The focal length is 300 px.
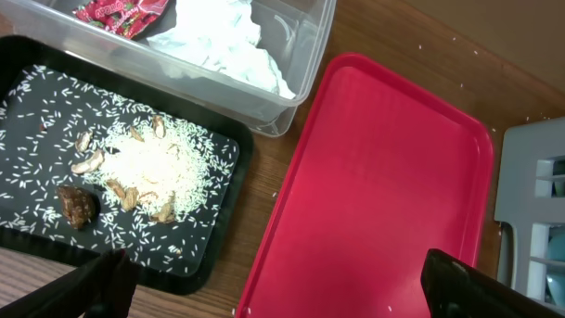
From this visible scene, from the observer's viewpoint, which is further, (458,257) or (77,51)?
(458,257)

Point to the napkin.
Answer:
(224, 42)

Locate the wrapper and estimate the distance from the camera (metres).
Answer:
[121,5], 0.349 metres

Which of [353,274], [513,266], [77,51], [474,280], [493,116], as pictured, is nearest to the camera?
[474,280]

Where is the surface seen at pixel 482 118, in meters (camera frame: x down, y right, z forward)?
(-0.067, 0.331, 0.497)

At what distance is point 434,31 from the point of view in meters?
0.502

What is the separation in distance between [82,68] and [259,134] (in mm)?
205

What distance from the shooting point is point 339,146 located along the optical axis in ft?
1.339

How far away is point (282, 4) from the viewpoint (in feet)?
1.360

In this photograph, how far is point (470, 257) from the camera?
0.427 meters

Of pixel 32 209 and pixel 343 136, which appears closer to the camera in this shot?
pixel 32 209

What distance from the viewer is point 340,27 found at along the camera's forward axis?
448 millimetres

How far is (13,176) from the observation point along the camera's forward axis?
0.295m

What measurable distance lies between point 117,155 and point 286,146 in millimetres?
195

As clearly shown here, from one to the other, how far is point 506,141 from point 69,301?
0.600 meters

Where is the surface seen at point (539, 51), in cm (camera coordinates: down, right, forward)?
(-18.0, 42.9, 50.1)

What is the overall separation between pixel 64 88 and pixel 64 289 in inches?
13.27

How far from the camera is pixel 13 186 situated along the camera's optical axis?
11.55 inches

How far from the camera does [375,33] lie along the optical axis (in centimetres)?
46.5
